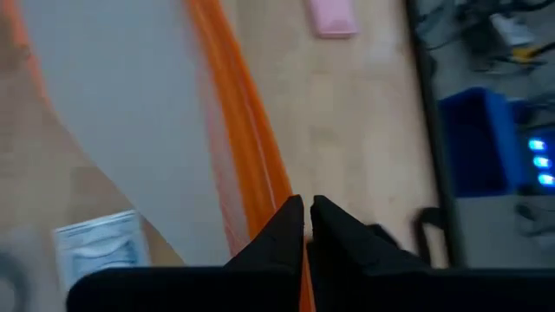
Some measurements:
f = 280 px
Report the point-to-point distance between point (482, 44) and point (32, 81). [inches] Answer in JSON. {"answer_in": 102.3}
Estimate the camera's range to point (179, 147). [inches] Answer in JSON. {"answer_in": 12.0}
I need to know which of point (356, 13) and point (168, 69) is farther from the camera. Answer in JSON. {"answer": "point (356, 13)"}
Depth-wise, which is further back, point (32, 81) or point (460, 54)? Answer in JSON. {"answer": "point (460, 54)"}
